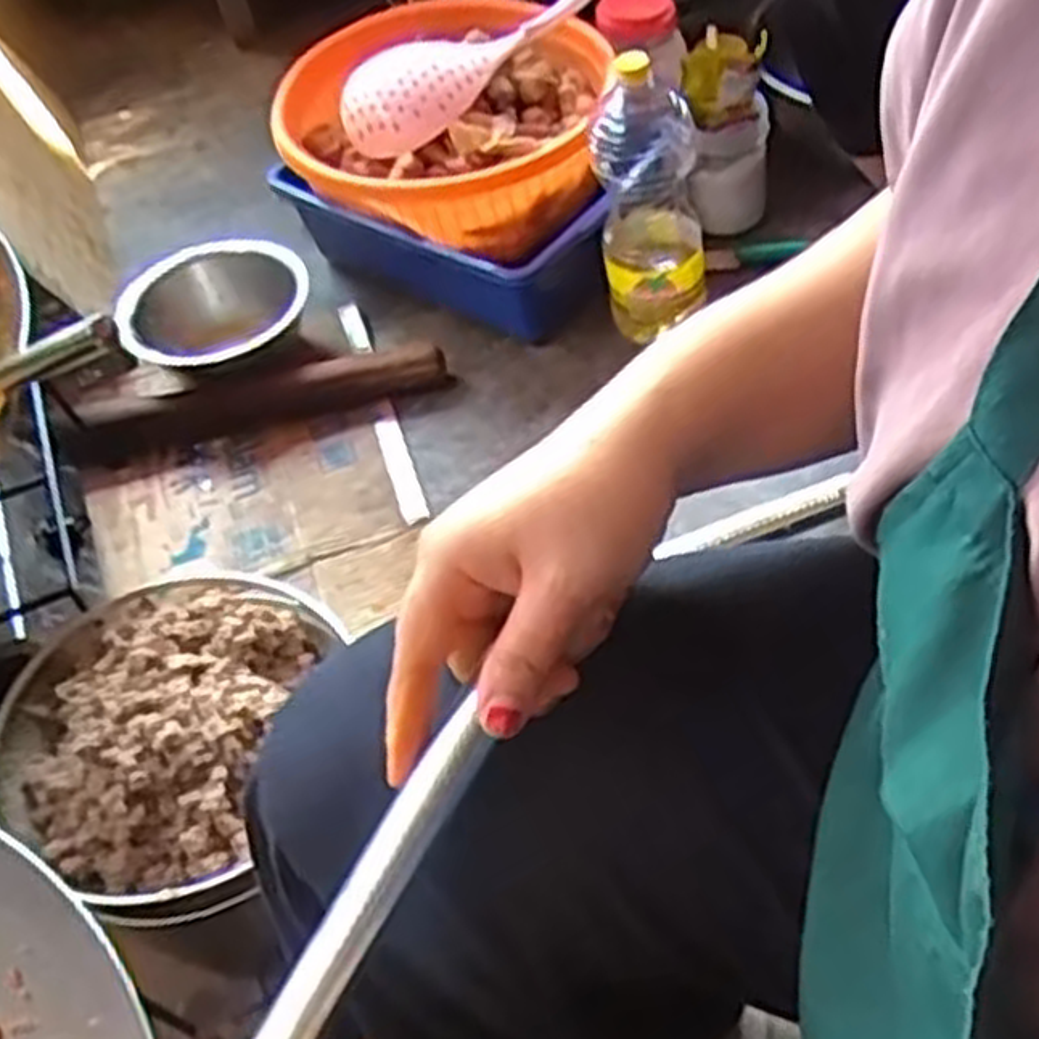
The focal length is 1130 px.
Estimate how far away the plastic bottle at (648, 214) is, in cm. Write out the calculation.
Edges: (635, 49), (655, 337)
Physical span ~ 29.1 cm
Apparent span = sqrt((655 - 635)**2 + (337 - 49)**2) = 289 px
Depth = focal length * physical span / apparent span = 1130 * 29.1 / 289 = 113.8 cm
